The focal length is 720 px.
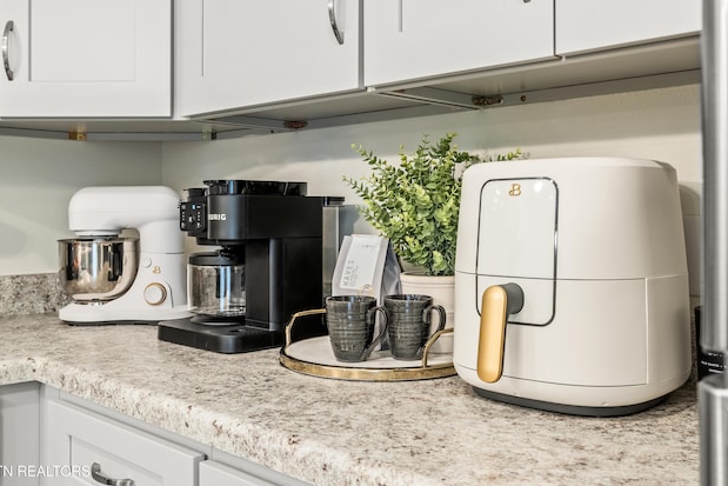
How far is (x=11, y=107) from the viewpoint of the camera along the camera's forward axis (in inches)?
65.3

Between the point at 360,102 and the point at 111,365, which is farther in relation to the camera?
the point at 360,102

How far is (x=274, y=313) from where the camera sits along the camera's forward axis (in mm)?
1448

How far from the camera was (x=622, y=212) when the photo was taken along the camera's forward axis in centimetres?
89

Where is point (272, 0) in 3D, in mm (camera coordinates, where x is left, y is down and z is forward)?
(177, -466, 1377)

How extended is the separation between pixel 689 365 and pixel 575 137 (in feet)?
1.60

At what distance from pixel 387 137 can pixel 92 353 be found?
782mm

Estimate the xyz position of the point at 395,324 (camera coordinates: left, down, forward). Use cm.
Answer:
(-5, 14, 121)

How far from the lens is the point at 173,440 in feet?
3.51

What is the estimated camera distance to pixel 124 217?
177 cm

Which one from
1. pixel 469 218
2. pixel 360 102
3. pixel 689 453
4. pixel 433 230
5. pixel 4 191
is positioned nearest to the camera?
pixel 689 453

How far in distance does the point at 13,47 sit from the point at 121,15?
0.85 ft

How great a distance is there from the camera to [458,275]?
1045 millimetres

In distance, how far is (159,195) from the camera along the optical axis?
5.91 ft

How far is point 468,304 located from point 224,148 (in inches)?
50.3

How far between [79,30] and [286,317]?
845mm

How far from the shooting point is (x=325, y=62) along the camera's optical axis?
4.21ft

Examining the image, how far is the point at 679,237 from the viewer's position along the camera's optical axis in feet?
3.22

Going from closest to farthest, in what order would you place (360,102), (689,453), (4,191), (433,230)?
1. (689,453)
2. (433,230)
3. (360,102)
4. (4,191)

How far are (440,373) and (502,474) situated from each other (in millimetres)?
436

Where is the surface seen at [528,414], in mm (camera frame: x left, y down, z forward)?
(-220, 229, 958)

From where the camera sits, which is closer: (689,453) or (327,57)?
(689,453)

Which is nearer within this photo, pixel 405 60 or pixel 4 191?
pixel 405 60
